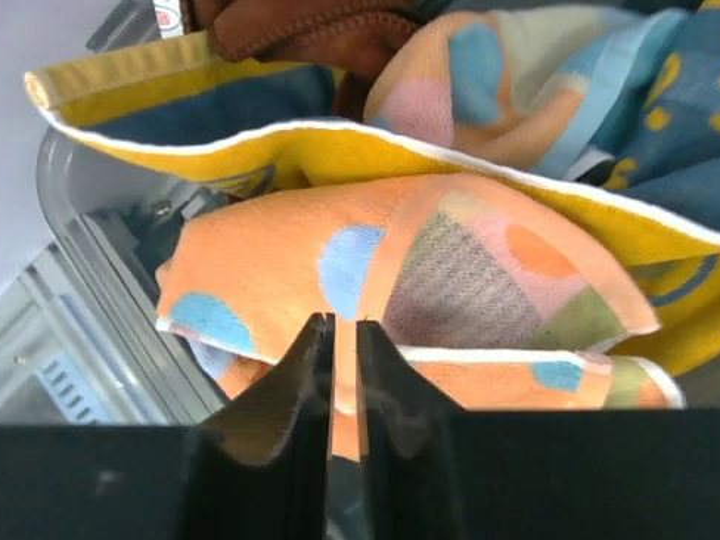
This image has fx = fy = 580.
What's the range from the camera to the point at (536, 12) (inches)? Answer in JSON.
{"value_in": 10.6}
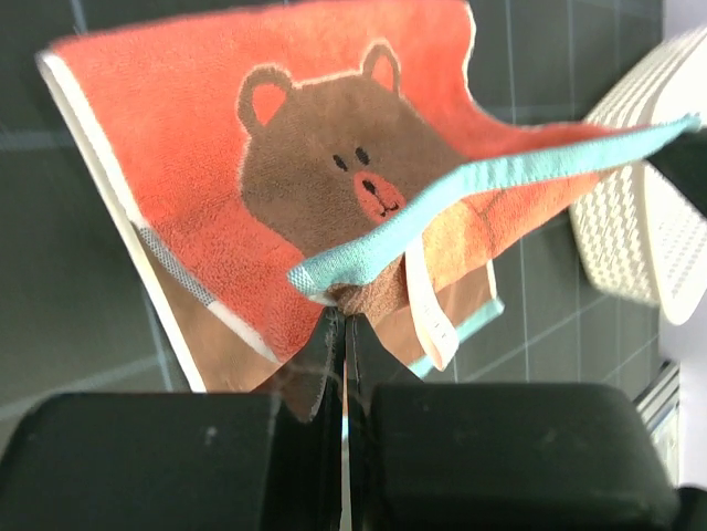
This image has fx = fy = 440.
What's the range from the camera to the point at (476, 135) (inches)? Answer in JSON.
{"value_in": 11.3}
